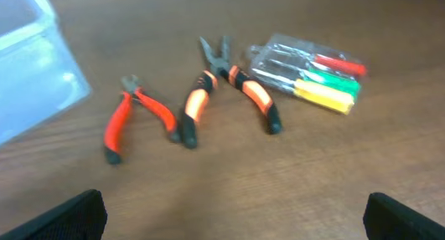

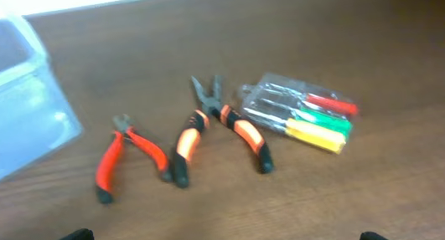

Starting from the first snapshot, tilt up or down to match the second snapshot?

up

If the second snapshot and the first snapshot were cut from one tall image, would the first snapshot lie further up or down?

down

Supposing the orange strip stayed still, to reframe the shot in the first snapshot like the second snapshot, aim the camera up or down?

up

